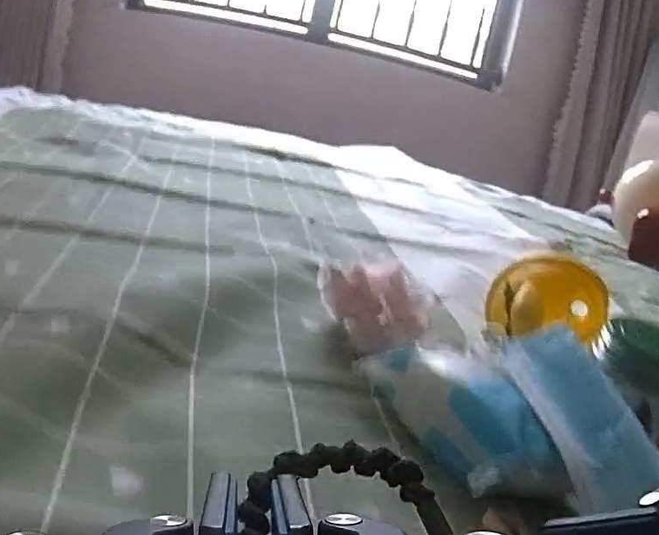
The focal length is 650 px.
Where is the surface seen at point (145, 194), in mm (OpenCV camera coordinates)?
(-191, -79, 662)

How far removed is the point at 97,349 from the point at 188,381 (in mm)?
49

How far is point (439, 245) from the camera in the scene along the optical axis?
29.92 inches

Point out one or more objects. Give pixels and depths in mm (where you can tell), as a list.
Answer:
- green-lidded jar (650,361): 339 mm
- black beaded hair tie (356,463)
- yellow ball (546,296): 446 mm

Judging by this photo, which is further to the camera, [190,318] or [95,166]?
[95,166]

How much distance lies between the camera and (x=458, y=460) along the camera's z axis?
292 mm

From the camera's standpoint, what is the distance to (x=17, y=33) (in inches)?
76.91

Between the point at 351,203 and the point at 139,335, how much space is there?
0.57 meters

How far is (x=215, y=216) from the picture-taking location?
2.106 ft

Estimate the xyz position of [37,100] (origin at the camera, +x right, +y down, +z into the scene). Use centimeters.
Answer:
(-57.9, -35.2, 119.6)

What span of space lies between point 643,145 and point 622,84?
819 millimetres

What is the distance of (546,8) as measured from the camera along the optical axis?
2.28m

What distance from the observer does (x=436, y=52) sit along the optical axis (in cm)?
238.1

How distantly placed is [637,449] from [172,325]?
257 millimetres

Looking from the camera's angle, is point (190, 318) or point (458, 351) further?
point (458, 351)

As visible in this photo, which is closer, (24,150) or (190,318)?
(190,318)

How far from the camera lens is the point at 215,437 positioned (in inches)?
10.84

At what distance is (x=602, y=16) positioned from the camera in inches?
86.12
